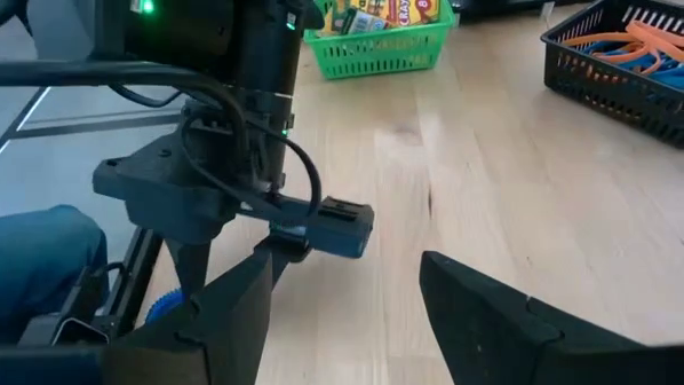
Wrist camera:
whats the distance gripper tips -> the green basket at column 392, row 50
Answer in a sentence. Distance is 34.3cm.
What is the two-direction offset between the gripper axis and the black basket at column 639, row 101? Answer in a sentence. The gripper should go 25.1cm right and 2.9cm up.
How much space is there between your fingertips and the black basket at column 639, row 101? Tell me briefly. About 33.1cm from the black basket at column 639, row 101.
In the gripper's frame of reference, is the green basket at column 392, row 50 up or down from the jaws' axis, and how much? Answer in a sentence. The gripper should go 7.0cm up.
